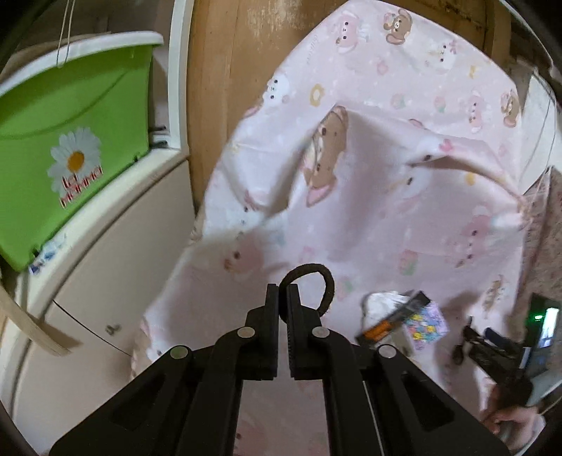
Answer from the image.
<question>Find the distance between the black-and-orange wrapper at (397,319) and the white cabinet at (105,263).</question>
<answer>The distance of the black-and-orange wrapper at (397,319) from the white cabinet at (105,263) is about 0.459 metres.</answer>
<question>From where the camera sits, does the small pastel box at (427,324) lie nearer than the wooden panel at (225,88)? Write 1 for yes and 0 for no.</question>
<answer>1</answer>
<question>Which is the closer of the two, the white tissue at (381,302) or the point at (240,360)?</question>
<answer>In the comparison between the white tissue at (381,302) and the point at (240,360), the closer to the camera is the point at (240,360).</answer>
